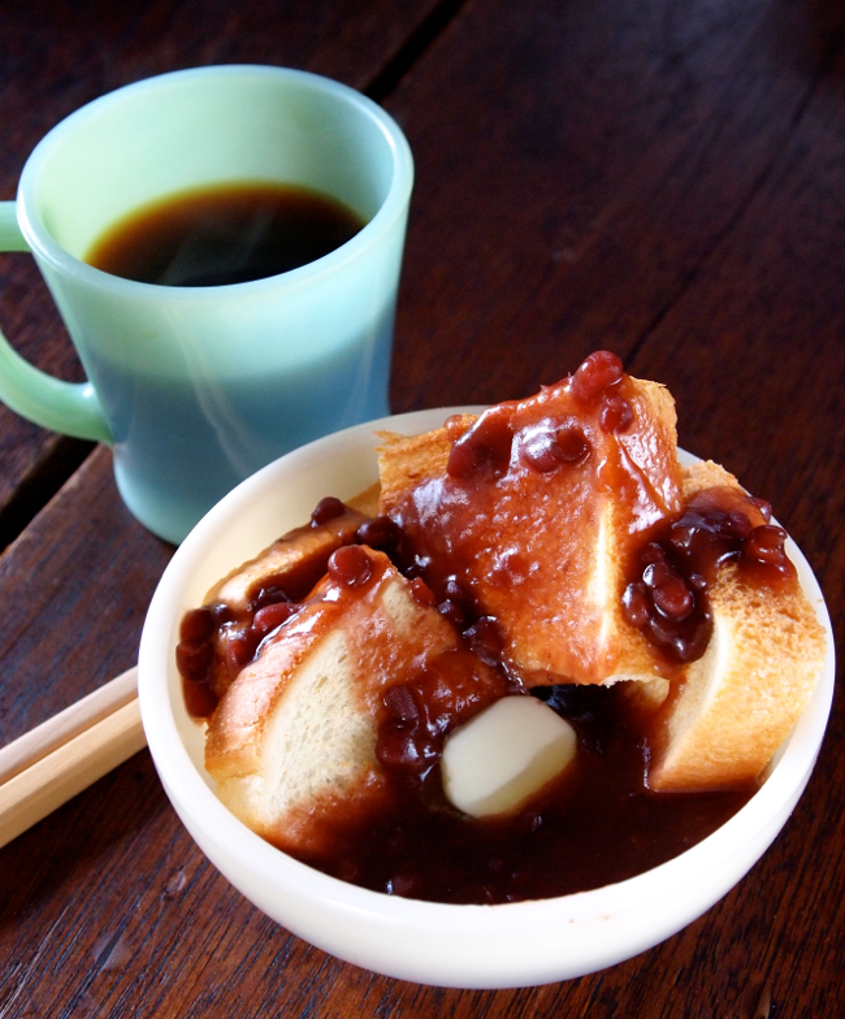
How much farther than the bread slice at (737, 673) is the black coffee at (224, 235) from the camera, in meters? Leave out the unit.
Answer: 0.101
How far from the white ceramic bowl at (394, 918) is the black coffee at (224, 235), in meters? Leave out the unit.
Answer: 0.182
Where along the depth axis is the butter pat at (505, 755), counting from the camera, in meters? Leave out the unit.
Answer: 0.296
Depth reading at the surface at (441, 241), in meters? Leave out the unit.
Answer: 0.451
